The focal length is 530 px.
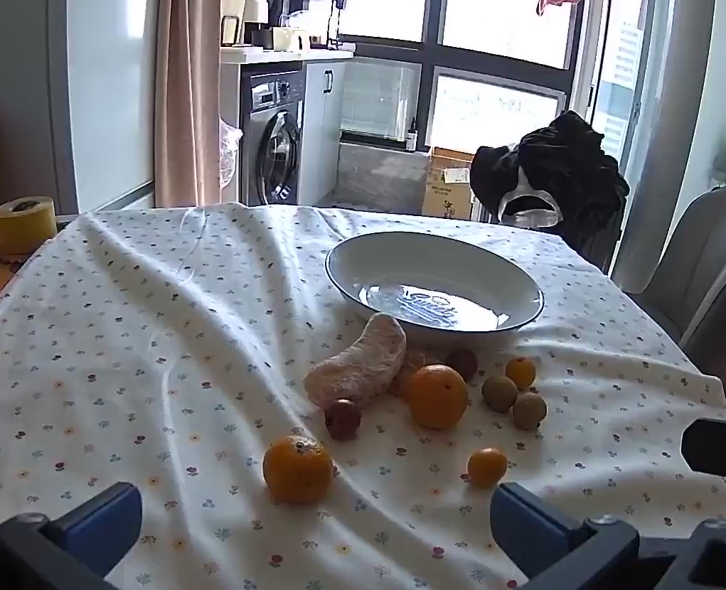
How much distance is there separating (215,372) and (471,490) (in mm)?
207

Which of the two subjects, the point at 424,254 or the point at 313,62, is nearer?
the point at 424,254

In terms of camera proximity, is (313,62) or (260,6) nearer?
(260,6)

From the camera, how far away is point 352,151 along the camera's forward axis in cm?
312.4

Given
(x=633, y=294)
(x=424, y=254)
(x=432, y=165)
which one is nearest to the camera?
(x=424, y=254)

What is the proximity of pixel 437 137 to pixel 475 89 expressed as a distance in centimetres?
37.9

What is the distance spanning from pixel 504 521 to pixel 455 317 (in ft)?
1.254

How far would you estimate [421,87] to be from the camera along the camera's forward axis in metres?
2.939

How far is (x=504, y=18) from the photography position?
2628mm

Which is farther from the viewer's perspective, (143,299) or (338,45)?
(338,45)

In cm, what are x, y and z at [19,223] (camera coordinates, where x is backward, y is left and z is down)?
(-54.3, 41.3, -10.0)

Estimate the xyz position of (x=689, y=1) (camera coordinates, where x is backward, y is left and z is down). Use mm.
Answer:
(-1091, -913, -843)

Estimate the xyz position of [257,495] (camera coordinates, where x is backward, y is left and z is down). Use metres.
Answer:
(-0.287, 0.060, 0.116)

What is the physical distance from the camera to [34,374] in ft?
1.148

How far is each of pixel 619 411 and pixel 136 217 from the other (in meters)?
0.623

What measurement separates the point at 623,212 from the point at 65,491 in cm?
154.6

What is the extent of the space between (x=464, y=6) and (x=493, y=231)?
8.113ft

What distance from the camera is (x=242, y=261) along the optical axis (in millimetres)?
570

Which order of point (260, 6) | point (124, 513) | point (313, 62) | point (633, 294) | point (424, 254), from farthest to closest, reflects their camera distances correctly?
point (313, 62), point (260, 6), point (633, 294), point (424, 254), point (124, 513)

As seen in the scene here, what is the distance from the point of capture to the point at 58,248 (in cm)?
53.7

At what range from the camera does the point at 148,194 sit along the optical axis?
4.433 feet

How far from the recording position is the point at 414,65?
2.876 m

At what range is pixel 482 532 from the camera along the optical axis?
0.283 meters
